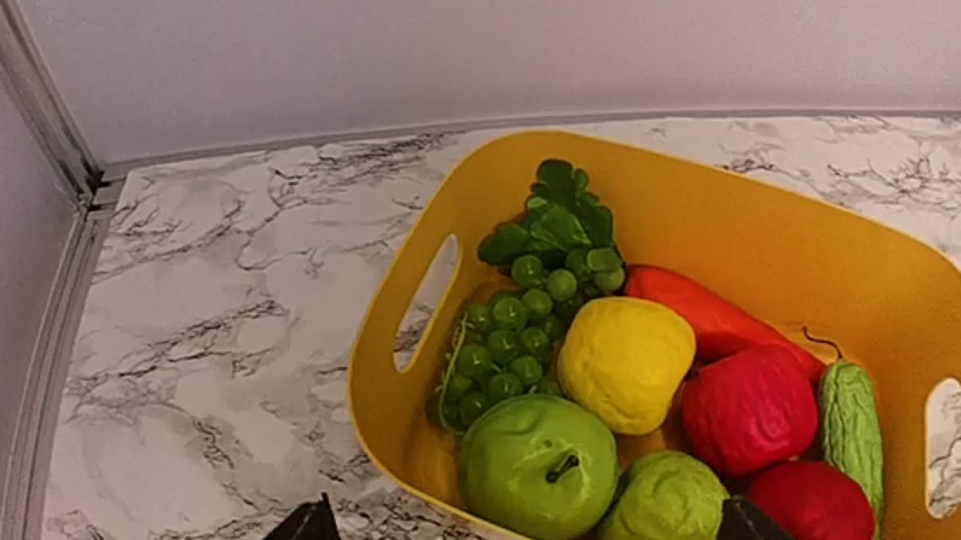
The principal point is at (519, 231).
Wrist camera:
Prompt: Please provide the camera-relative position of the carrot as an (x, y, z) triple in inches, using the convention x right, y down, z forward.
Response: (4.5, 1.8, 13.3)

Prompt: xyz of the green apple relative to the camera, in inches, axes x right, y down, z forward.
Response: (0.3, 4.0, 9.5)

